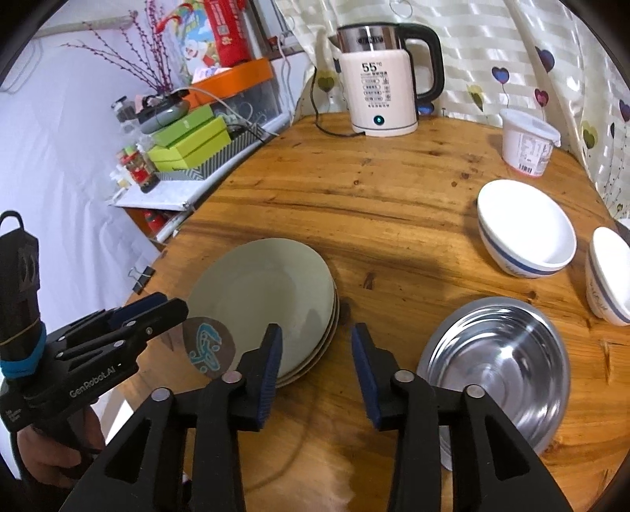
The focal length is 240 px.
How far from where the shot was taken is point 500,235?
0.149m

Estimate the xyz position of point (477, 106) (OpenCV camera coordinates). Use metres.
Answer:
(0.391, -0.388, 0.386)

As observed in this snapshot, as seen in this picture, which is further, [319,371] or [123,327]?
[319,371]

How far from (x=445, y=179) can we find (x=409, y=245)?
145 mm

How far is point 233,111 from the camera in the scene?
548 millimetres

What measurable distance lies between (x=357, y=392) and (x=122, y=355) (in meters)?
0.163

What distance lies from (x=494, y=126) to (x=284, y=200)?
54.0 centimetres

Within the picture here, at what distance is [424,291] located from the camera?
0.205 m

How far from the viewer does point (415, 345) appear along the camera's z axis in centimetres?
17.9

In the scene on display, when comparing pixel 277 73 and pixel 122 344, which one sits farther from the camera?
pixel 277 73

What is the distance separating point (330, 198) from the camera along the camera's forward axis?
319mm

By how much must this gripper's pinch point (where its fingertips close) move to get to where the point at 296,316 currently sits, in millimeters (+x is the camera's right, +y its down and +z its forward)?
(-16, 3, 61)

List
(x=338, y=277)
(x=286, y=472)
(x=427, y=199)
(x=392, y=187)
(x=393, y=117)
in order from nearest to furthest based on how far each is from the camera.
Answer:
1. (x=286, y=472)
2. (x=338, y=277)
3. (x=427, y=199)
4. (x=392, y=187)
5. (x=393, y=117)

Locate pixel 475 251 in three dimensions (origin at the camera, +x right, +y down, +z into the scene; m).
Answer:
(0.169, -0.016, 0.213)

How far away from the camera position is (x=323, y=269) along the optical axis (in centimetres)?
20.5

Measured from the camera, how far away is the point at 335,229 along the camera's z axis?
281 mm

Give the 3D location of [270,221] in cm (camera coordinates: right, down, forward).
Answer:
(-6.0, -6.3, 32.0)

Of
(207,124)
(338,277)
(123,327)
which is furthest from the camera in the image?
(207,124)

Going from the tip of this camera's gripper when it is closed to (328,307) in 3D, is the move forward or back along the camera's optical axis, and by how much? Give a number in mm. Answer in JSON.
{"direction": "forward", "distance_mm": 53}

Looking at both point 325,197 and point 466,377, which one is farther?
point 325,197

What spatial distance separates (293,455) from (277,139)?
23.50 inches

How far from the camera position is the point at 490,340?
0.148m

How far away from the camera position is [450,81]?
362mm

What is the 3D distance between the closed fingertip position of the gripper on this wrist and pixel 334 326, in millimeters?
64

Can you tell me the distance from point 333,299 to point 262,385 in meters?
0.114

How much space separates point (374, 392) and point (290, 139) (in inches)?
21.42

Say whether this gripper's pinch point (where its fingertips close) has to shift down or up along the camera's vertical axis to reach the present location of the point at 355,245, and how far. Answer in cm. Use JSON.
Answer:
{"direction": "up", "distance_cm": 6.0}
